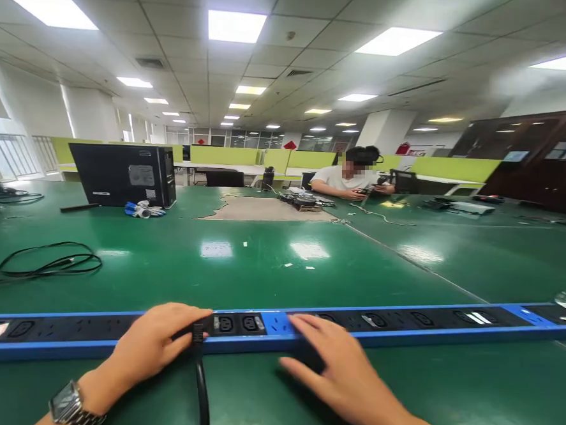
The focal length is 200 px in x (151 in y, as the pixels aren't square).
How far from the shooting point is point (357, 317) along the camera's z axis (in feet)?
1.245

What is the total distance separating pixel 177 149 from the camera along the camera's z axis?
3.422m

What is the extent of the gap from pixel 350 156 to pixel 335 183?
0.960 ft

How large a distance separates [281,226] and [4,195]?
149.3cm

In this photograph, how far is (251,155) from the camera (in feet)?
13.756

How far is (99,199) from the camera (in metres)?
0.790

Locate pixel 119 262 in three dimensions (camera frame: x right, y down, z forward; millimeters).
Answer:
(-405, 168, 402)

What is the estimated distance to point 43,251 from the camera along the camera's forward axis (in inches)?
14.84

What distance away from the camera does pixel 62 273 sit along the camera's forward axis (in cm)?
32.0

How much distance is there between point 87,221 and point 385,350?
3.124 ft

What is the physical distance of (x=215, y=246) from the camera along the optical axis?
579mm

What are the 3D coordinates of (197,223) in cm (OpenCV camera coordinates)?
(-33.6, 5.8, 74.6)

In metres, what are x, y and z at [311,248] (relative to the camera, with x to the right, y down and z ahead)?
(0.084, 0.156, 0.704)

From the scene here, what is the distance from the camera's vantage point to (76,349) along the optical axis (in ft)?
0.578

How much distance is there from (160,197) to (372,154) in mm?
1663

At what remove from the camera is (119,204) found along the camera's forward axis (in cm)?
81.5
